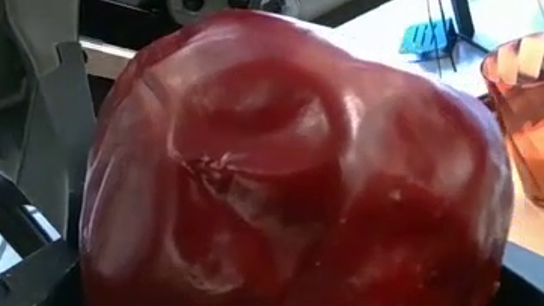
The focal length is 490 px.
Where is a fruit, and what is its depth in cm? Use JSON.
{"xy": [294, 241], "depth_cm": 6.5}
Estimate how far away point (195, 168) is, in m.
0.07
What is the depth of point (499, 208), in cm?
7.2
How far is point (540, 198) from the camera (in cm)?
50.0
